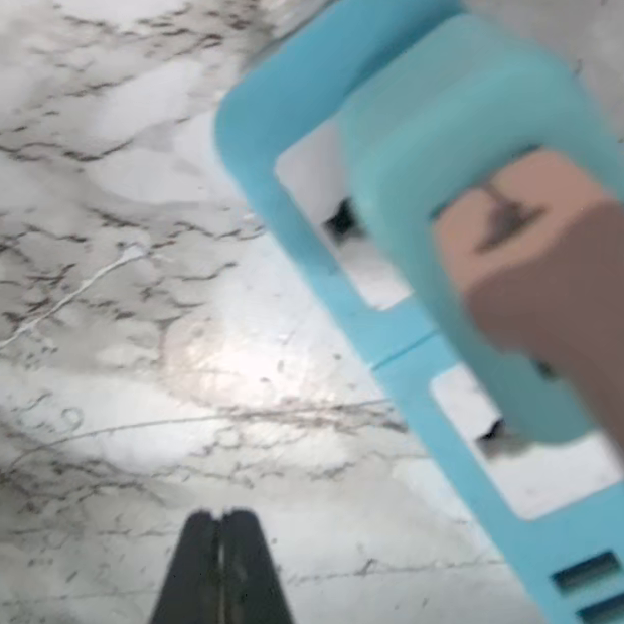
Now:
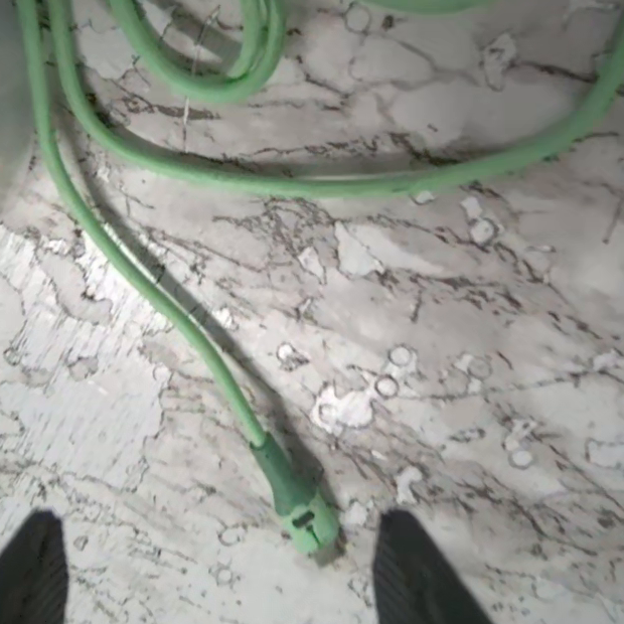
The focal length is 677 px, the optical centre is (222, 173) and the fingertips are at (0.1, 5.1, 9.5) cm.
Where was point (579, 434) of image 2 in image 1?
[6, 406]
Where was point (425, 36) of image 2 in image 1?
out of view
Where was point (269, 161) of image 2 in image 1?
out of view
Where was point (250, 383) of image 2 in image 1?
out of view
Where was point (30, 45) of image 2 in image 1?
out of view
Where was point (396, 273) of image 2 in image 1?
out of view
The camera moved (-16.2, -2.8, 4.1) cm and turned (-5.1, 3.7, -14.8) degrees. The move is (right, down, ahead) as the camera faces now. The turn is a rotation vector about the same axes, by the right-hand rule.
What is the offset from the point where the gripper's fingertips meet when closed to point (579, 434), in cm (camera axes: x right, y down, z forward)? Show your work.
Match in image 1: (6, 406)
Lens distortion: small
With the camera's turn undone = (6, 406) rotated by (5.1, -3.7, 14.8) degrees = (-83, 278)
Disparity in x = -83 - 579 = -662 px
Pixels from centre = -83 - 222 = -305 px
Depth = (focal length * move right - pixels from centre * move ahead) / disparity = (677 * (-16.2) - (-305) * 4.1) / (-662) = (-10967.4 - (-1250.5)) / (-662) = -9716.9 / (-662) = 14.7 cm
Right of the camera ~ 7.8 cm
Down from the camera ~ 5.3 cm
From the fingertips = (right, down, depth) - fingertips = (7.8, 5.3, 14.7) - (0.1, 5.1, 9.5) = (7.7, 0.2, 5.2) cm
Between the fingers? no
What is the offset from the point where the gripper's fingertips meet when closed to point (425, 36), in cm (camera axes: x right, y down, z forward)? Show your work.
Match in image 1: out of view, so can't triangulate
Estimated depth ~ 13.0 cm
Right of the camera = (x - centre x) * depth / focal length = (425 - 222) * 13.0 / 677 = 3.9 cm
Down from the camera = (y - centre y) * depth / focal length = (36 - 173) * 13.0 / 677 = -2.6 cm
From the fingertips = (right, down, depth) - fingertips = (3.9, -2.6, 13.0) - (0.1, 5.1, 9.5) = (3.8, -7.7, 3.5) cm
Between the fingers? no
